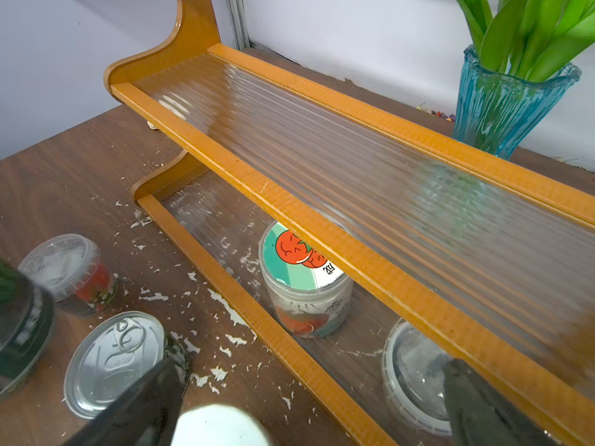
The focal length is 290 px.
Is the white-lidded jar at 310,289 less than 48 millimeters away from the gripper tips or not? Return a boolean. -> false
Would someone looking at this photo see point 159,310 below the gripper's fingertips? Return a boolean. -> false
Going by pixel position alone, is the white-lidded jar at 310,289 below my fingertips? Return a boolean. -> false
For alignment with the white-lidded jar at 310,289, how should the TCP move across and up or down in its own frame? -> right 1 millimeter and down 53 millimeters
